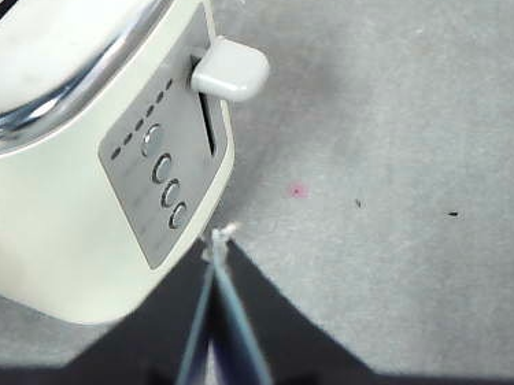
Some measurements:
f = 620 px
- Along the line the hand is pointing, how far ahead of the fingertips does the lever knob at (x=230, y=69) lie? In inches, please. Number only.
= 5.7
